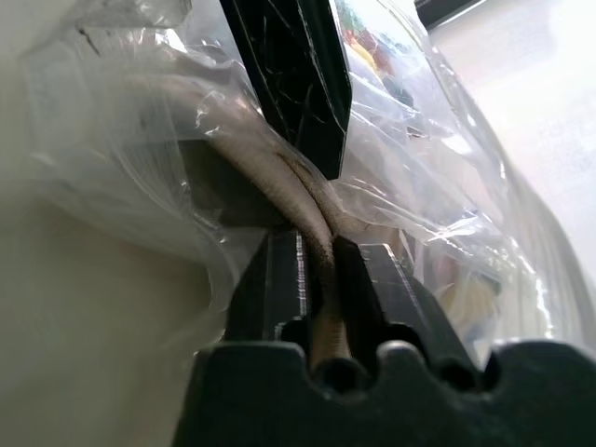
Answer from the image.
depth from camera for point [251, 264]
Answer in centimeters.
8.2
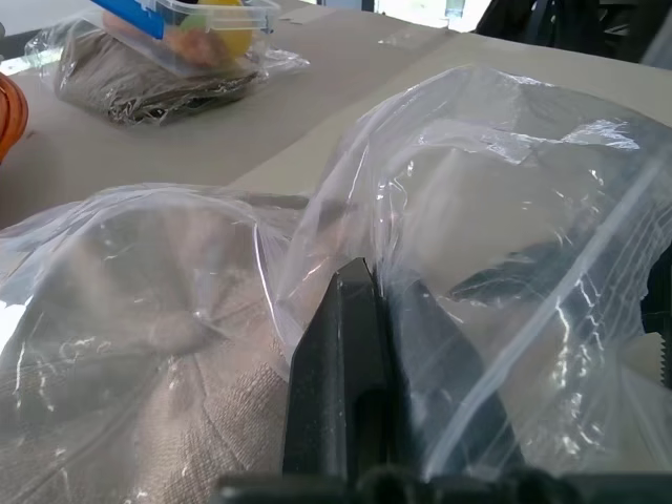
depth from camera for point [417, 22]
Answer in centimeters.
62.5
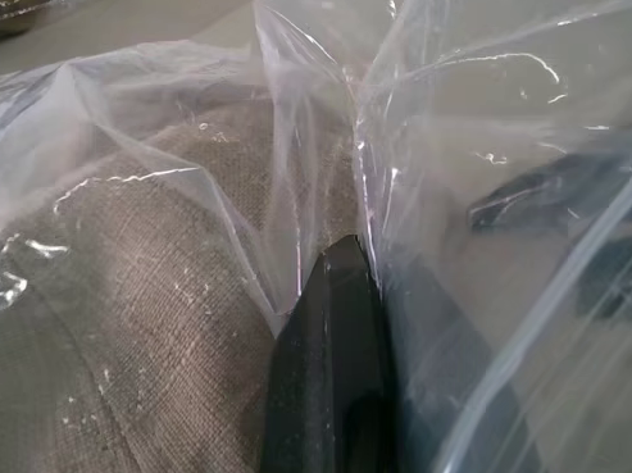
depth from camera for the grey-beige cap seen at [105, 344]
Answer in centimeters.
8.9
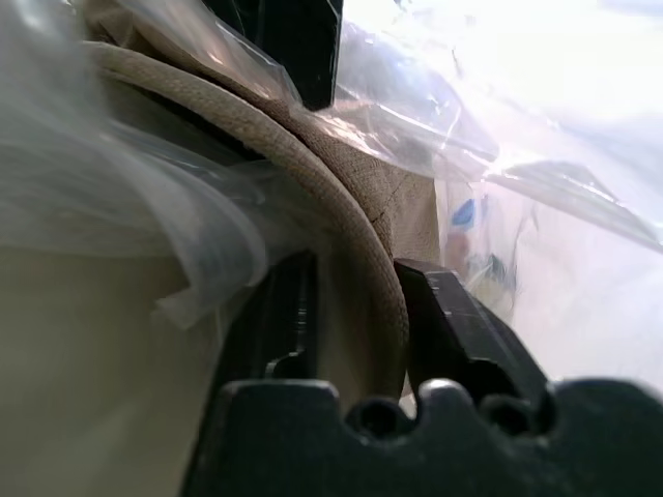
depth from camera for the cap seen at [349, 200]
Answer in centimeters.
8.1
